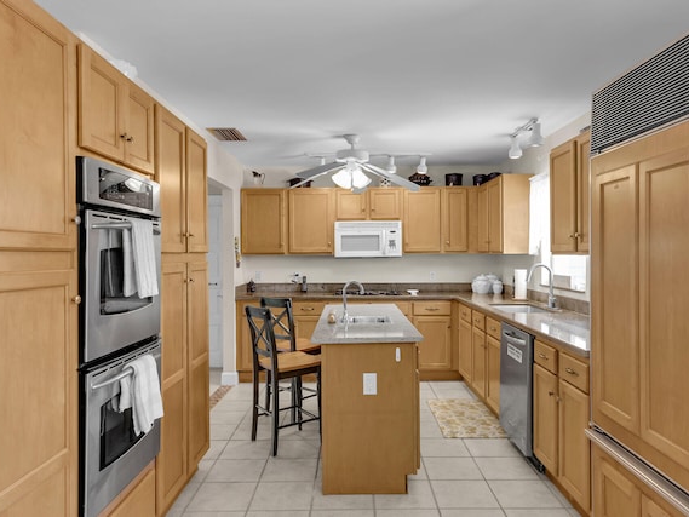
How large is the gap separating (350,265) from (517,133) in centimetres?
256

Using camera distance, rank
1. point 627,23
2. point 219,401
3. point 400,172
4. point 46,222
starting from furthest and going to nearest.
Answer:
point 400,172
point 219,401
point 627,23
point 46,222

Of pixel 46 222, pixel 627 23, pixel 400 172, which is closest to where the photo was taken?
pixel 46 222

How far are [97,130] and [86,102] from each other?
0.37 feet

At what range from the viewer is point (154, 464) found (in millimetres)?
2216

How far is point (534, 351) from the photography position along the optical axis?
287 cm

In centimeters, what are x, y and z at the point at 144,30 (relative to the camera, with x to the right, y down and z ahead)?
(-102, -116, 232)

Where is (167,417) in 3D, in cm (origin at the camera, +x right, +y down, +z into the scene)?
(-91, 82, 234)

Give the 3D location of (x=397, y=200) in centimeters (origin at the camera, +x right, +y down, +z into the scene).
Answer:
(64, -70, 541)

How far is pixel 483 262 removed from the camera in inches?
226

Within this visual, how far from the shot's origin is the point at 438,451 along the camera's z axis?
127 inches

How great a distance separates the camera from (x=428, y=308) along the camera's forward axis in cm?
505

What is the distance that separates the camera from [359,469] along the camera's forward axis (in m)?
2.63

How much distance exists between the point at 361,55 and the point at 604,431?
226cm

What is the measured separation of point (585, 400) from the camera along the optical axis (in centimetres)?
224

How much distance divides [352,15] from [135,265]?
153cm

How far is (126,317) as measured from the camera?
1864 mm

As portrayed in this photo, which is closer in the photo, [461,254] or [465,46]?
[465,46]

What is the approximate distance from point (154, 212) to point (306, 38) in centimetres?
121

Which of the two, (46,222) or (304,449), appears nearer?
(46,222)

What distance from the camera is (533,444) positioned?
2918 millimetres

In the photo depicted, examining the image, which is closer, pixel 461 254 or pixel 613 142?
pixel 613 142

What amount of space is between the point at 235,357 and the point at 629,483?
13.5 feet
